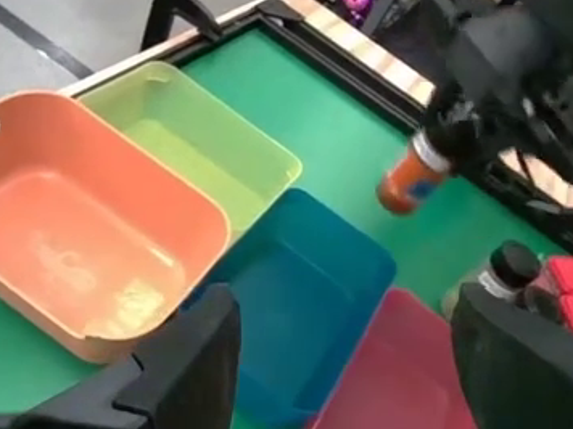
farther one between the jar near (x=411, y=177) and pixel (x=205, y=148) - pixel (x=205, y=148)
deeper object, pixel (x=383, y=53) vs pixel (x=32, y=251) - pixel (x=383, y=53)
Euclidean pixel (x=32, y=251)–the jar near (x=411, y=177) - 317 mm
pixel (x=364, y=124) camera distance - 724 mm
